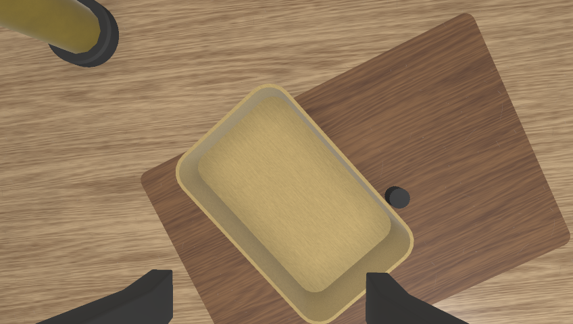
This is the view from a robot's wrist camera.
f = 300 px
Check: the bin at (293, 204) lies to the left of the end effector?
A: Yes B: No
-> B
What planar move lines the claw up with the cap, no forward motion?
A: right: 150 millimetres; up: 0 millimetres B: left: 150 millimetres; up: 0 millimetres
-> A
How would the gripper need to translate, in its own coordinates, for its tips to touch the spot at (96, 120)?
A: right: 268 millimetres; down: 105 millimetres; forward: 294 millimetres B: left: 268 millimetres; down: 105 millimetres; forward: 294 millimetres C: left: 268 millimetres; up: 105 millimetres; forward: 294 millimetres D: right: 268 millimetres; up: 105 millimetres; forward: 294 millimetres
-> C
Tell me the along-axis distance from the gripper's tips to the cap.
A: 273 millimetres B: 135 millimetres
-> A
How far the fingers are from the spot at (203, 165)?
A: 316 millimetres B: 224 millimetres
-> A
my fingertips and the spot at (358, 288), less than 470 millimetres apart?
A: Yes B: No
-> A
